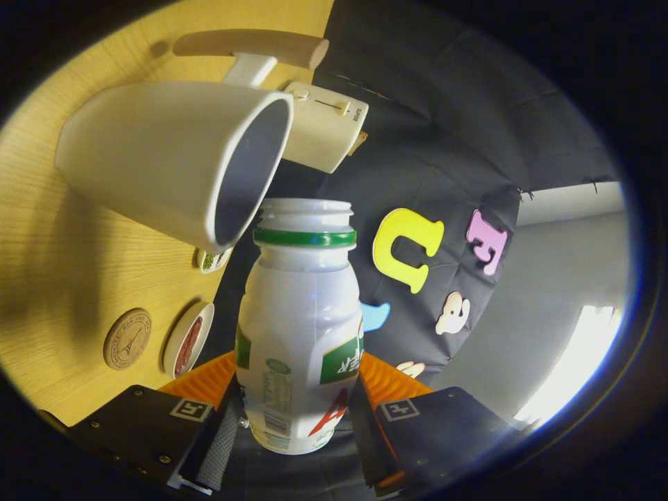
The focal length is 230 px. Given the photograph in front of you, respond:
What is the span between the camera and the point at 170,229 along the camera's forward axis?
73 mm

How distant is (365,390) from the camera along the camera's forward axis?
0.09 meters

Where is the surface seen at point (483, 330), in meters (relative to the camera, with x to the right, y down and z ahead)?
(0.921, 0.519, 1.073)

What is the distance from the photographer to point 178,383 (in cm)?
7.1

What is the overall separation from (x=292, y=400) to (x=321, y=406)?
1.6 cm

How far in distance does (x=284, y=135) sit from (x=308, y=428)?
0.20m

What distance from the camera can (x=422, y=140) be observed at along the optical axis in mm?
981

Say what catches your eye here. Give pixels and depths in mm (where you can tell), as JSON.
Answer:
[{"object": "white ceramic cup", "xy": [175, 157], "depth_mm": 54}, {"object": "wooden desk", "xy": [37, 264]}]

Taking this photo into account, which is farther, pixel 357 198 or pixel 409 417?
pixel 357 198

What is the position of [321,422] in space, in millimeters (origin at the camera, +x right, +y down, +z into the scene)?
(-2, 101, 86)

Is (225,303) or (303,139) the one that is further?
(225,303)

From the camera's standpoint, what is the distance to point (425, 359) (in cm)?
95.6

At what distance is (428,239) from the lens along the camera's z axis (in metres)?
0.96

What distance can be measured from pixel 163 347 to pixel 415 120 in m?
1.42

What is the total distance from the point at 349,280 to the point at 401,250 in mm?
873

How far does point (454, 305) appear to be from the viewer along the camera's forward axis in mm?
1008

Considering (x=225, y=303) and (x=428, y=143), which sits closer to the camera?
(x=225, y=303)

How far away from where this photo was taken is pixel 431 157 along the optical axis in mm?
991
